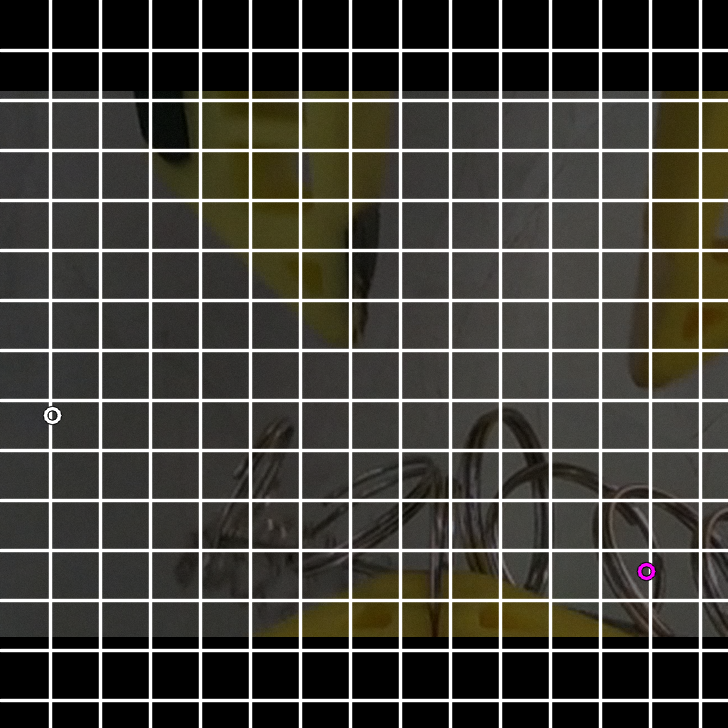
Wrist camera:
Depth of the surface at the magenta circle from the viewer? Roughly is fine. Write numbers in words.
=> Twenty-seven centimetres
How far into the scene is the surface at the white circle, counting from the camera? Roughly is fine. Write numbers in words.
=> Thirty-six centimetres
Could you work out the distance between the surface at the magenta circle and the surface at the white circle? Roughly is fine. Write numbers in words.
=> Twenty-three centimetres
